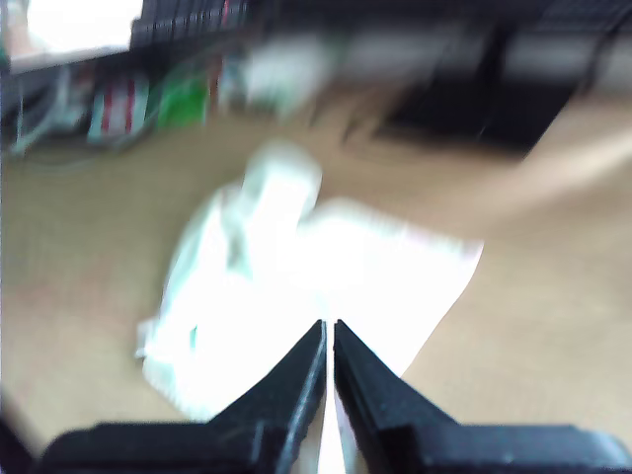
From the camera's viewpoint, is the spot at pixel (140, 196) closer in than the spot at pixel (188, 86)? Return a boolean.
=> true
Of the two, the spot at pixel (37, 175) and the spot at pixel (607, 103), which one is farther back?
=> spot at pixel (37, 175)
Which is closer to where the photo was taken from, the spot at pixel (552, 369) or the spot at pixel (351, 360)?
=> spot at pixel (351, 360)
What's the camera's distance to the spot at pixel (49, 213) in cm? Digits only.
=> 56.1
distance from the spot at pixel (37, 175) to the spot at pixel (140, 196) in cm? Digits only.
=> 23.3
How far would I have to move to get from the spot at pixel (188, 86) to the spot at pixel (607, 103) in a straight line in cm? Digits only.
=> 56.8
